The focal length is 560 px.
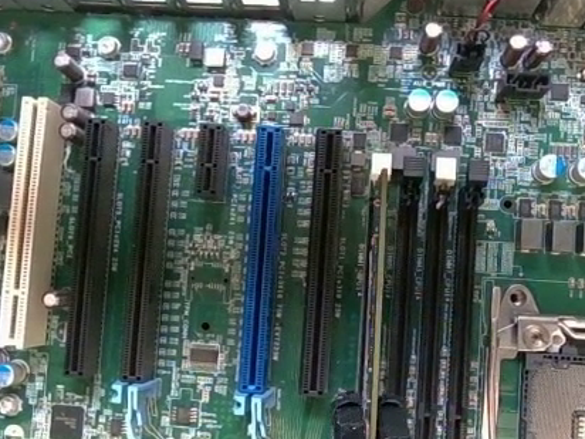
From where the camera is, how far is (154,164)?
0.646 feet

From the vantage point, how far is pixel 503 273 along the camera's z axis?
18.7 centimetres

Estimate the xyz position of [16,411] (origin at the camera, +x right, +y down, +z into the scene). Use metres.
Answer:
(-0.098, 0.068, 0.197)

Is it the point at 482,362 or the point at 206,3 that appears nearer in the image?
the point at 482,362

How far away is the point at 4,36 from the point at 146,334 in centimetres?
12.4

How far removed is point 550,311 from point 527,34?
0.10m

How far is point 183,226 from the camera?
202 mm

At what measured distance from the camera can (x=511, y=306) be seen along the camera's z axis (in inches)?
7.26

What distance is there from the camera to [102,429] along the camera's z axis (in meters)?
0.20

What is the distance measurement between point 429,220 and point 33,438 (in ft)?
0.52

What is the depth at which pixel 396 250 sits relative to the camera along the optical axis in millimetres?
190

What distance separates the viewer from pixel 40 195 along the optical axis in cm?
19.6

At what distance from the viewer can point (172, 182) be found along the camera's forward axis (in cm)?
20.4

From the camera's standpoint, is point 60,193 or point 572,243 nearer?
point 572,243

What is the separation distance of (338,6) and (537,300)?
12.1 centimetres

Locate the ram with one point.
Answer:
(376,283)

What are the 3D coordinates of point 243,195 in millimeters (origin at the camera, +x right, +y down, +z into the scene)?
(-17, -8, 202)

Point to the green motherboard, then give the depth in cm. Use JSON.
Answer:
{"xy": [203, 270], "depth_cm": 19.9}
